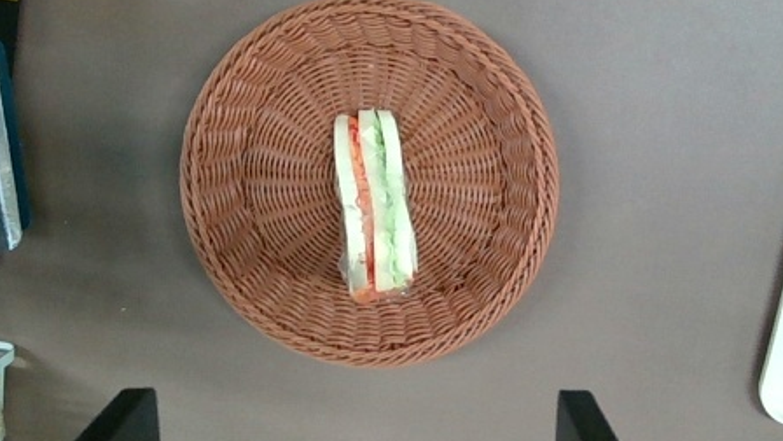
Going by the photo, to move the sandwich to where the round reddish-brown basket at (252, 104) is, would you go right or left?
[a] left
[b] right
a
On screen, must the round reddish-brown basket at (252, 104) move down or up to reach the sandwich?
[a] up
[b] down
b
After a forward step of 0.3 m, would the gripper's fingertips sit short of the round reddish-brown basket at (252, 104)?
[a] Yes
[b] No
a
